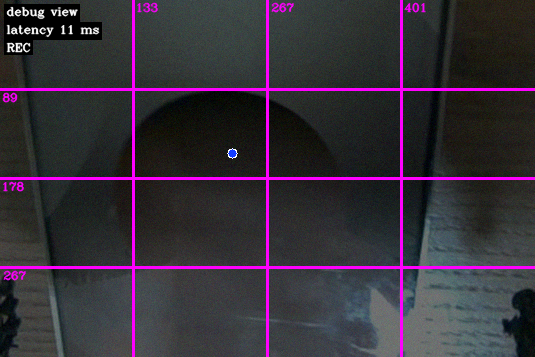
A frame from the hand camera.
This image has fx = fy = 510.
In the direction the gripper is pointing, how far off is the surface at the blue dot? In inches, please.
0.6 in

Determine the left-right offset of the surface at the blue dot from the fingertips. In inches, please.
Left 0.3 in

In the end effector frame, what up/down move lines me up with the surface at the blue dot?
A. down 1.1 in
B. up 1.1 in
B. up 1.1 in

